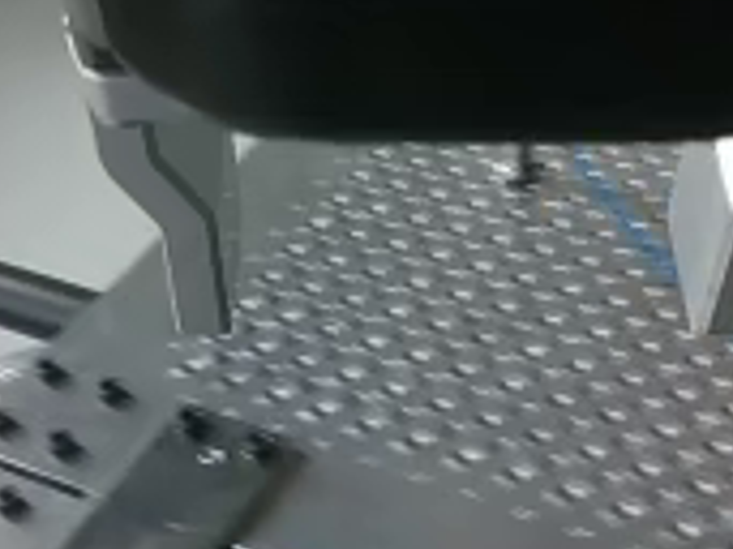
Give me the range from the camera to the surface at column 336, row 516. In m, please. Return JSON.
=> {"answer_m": 0.454}
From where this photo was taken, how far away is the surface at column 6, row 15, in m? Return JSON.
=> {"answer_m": 2.212}
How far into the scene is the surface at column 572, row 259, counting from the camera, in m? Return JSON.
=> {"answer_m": 0.550}
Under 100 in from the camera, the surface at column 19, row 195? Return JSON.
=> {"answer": true}
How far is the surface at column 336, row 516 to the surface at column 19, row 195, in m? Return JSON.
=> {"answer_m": 1.446}
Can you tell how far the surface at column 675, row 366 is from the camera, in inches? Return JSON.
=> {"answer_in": 19.6}
